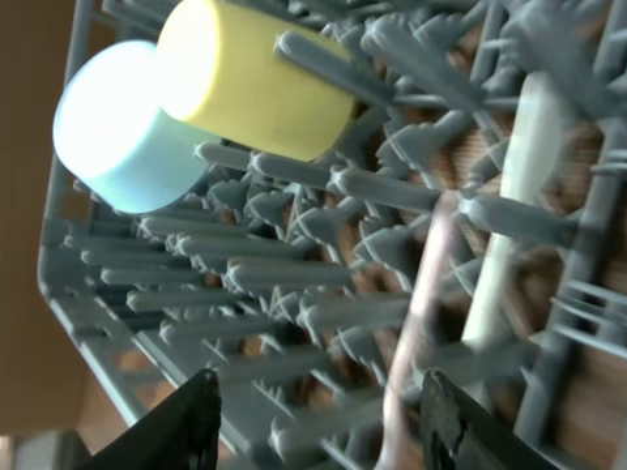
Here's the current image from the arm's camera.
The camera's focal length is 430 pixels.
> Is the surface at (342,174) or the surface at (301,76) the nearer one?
the surface at (342,174)
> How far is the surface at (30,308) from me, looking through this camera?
~56.5 cm
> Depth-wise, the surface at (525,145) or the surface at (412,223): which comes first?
the surface at (525,145)
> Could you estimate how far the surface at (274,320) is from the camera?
~29.4 cm
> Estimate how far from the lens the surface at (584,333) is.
~16.6 cm
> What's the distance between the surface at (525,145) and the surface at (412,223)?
~7.8 cm
